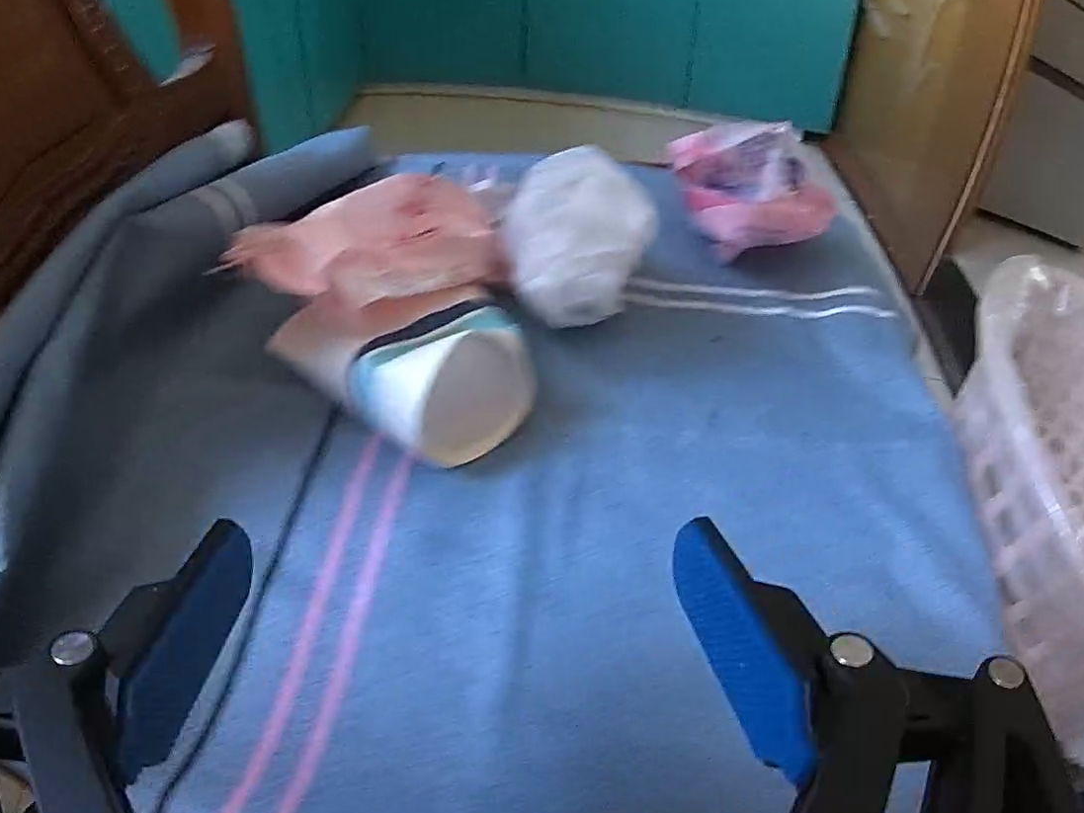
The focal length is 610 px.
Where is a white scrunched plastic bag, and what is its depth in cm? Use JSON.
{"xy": [580, 221], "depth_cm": 23.5}
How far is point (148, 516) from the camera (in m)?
0.209
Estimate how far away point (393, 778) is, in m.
0.143
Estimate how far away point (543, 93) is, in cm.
145.7
